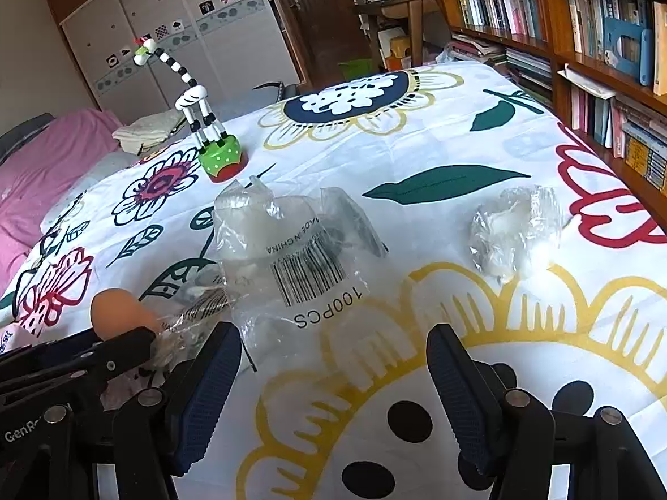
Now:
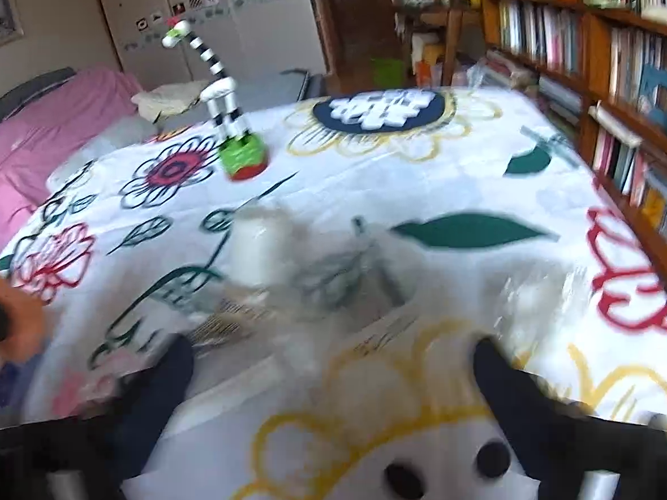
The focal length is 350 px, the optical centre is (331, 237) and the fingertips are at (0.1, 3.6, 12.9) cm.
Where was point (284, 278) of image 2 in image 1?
[270, 249]
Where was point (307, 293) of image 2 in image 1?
[293, 258]
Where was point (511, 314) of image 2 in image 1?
[485, 240]
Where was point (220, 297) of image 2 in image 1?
[212, 276]
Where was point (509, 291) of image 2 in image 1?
[480, 221]
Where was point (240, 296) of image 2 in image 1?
[230, 271]
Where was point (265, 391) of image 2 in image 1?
[262, 357]
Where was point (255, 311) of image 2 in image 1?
[246, 282]
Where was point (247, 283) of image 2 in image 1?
[235, 258]
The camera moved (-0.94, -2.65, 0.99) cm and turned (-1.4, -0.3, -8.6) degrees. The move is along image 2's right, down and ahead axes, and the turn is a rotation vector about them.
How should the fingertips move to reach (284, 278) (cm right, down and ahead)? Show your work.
Same point in image 1: (270, 249)
Lens distortion: small
Without the rotation = (270, 249) rotated by (1.4, 0.3, 8.6) degrees = (271, 231)
Parallax in y = 231 - 278 = -47 px
Pixels from centre = 231 - 237 = -6 px
Depth = (focal length * move down - pixels from centre * move ahead) / parallax = (350 * (-2.65) - (-6) * 0.99) / (-47) = (-927.5 - (-5.94)) / (-47) = -921.56 / (-47) = 19.6 cm
Right of the camera = (x - centre x) * depth / focal length = (284 - 331) * 19.6 / 350 = -2.6 cm
Down from the camera = (y - centre y) * depth / focal length = (278 - 237) * 19.6 / 350 = 2.3 cm
Offset = (right, down, depth) - fingertips = (-2.6, 2.3, 19.6) - (0.1, 3.6, 12.9) = (-2.7, -1.3, 6.7) cm
Between the fingers? no
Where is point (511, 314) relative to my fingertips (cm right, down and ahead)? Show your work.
Same point in image 1: (485, 240)
Lens distortion: too large to triangulate
Depth: about 14.7 cm
Right of the camera: about 8.5 cm
Down from the camera: about 3.6 cm
Offset = (right, down, depth) - fingertips = (8.5, 3.6, 14.7) - (0.1, 3.6, 12.9) = (8.4, 0.0, 1.8) cm
Between the fingers? no
